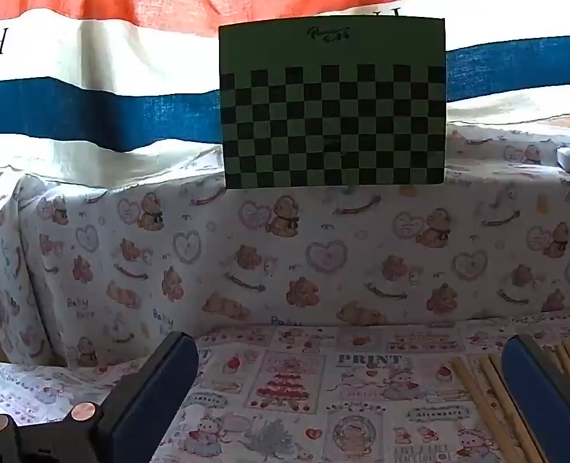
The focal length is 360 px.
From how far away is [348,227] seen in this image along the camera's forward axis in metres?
0.307

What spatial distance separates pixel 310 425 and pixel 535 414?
0.184 m

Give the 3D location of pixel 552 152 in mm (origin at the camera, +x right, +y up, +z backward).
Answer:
(329, 101, -349)

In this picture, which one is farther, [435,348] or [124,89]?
[124,89]

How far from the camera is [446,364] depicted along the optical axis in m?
0.265

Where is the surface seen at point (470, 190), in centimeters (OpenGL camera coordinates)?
(16.0, 3.7, -28.1)

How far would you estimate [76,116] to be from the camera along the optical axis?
317 mm

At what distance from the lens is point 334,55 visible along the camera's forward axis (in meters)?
0.243

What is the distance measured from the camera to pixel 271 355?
1.009 feet

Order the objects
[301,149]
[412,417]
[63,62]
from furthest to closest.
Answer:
[63,62], [301,149], [412,417]

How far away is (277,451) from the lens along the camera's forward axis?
0.202 meters

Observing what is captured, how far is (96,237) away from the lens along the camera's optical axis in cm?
35.8

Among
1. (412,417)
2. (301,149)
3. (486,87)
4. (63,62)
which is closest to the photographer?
(412,417)

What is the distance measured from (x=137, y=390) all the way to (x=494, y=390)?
256 mm

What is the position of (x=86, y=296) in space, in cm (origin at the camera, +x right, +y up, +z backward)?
(-24.5, -7.7, -38.6)

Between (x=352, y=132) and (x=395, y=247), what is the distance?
0.112 meters

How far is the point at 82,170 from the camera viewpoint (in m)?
0.326

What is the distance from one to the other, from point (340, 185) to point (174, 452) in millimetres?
244

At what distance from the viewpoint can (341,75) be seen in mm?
247

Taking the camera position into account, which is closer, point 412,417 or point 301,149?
point 412,417

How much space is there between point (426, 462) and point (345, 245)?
192mm

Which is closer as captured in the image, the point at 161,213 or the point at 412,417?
the point at 412,417

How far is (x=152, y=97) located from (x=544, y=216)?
400 mm
